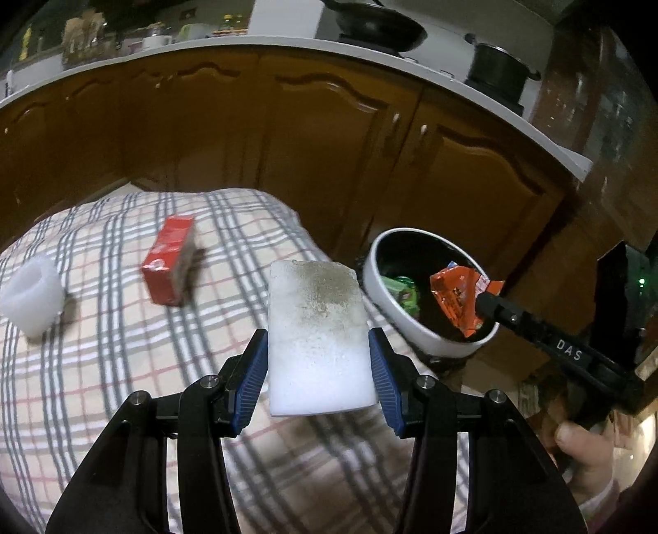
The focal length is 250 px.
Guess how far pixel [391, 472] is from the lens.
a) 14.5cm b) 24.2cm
a
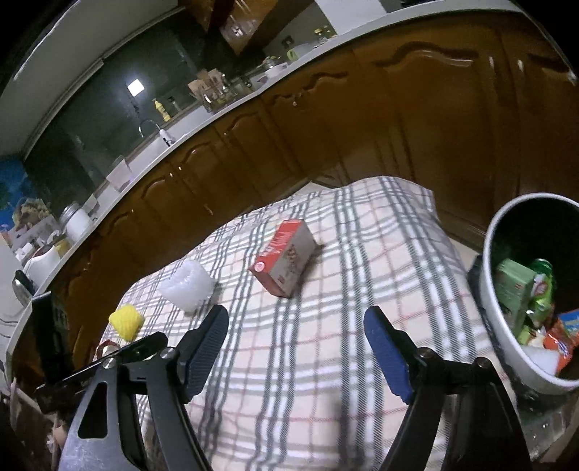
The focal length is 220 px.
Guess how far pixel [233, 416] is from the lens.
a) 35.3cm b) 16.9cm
b
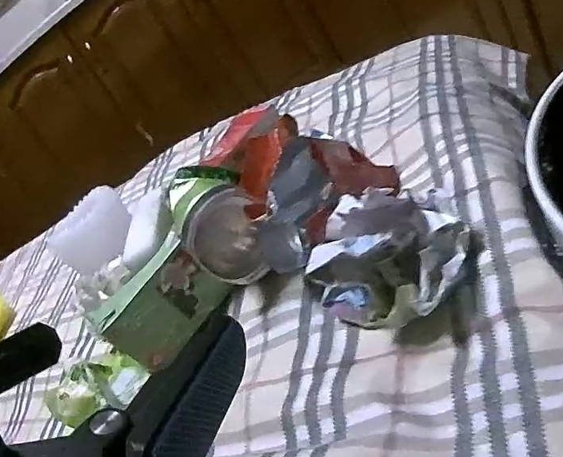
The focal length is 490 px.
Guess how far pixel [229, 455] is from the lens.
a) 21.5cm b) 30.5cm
a
